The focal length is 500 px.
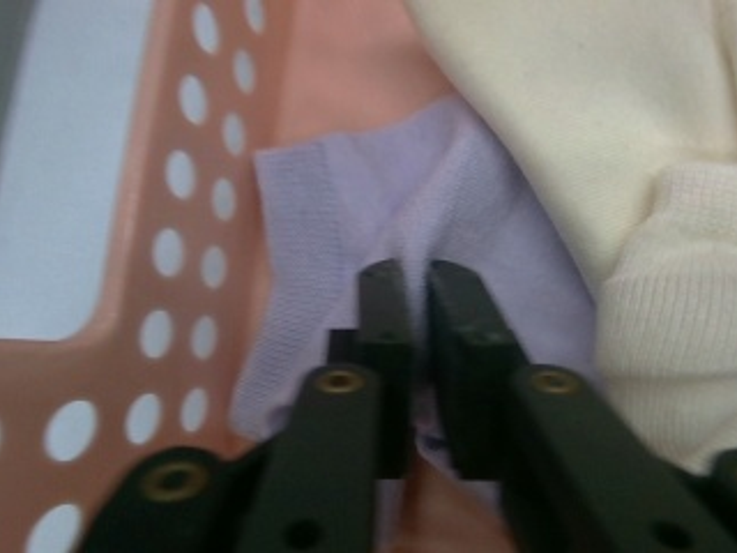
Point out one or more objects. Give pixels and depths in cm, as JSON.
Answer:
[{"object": "cream knit garment", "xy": [717, 231], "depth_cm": 7.5}, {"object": "lilac cloth", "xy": [441, 197], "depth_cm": 9.3}]

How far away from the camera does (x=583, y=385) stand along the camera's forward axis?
0.07 meters

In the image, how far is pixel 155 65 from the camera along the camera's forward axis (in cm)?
8.9

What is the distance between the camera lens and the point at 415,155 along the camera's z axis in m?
0.10

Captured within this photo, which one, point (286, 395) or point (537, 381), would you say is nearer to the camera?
point (537, 381)

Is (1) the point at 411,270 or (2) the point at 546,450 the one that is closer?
(2) the point at 546,450

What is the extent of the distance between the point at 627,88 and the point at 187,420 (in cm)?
10.5

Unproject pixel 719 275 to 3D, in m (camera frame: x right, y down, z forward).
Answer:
(0.050, 0.000, 0.070)

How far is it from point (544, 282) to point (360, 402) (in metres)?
0.05

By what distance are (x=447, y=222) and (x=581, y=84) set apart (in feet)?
0.11

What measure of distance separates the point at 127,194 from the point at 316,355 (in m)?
0.04

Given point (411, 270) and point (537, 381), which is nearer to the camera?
point (537, 381)

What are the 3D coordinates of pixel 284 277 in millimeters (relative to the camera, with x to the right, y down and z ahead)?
(-17, 0, 101)

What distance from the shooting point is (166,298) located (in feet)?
0.30

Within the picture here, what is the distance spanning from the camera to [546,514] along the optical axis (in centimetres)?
6.0

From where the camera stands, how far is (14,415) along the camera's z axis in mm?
66

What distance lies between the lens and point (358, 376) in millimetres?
69

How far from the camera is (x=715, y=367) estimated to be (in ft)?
0.23
